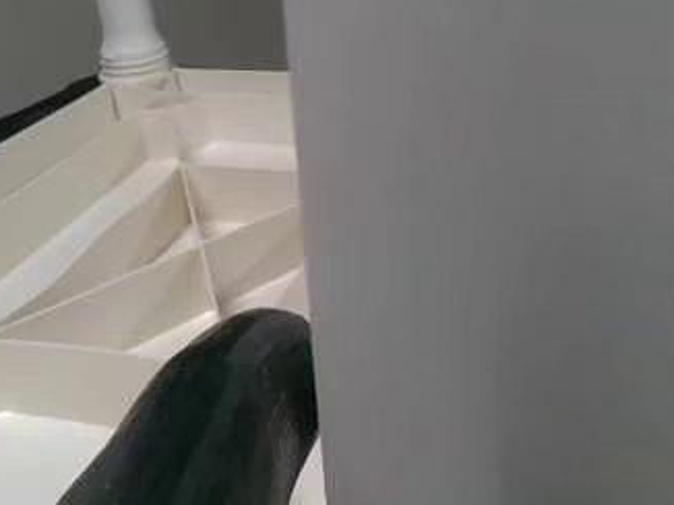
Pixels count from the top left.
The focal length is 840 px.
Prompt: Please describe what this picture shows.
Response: The picture shows a cream-coloured structure with ribbed compartments and a white post at one corner, partly hidden by a large plain grey surface, with a dark, rounded object in the foreground.

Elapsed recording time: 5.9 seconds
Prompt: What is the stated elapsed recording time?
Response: The stated elapsed recording time is 5.9 seconds.

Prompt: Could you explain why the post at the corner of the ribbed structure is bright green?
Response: The post is not bright green; it is white.

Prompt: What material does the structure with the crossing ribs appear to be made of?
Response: It appears to be made of moulded plastic.

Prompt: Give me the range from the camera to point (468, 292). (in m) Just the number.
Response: 0.055

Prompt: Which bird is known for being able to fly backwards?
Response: The hummingbird.

